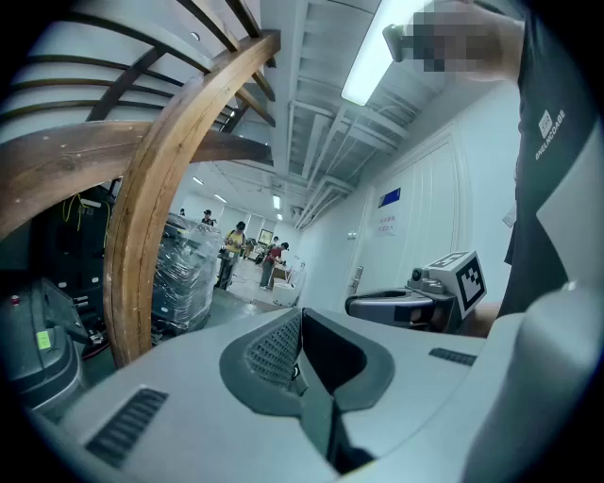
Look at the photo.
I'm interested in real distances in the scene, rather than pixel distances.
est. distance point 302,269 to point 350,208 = 251cm
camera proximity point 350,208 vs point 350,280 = Point 350,280
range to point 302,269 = 405cm
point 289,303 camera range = 341cm
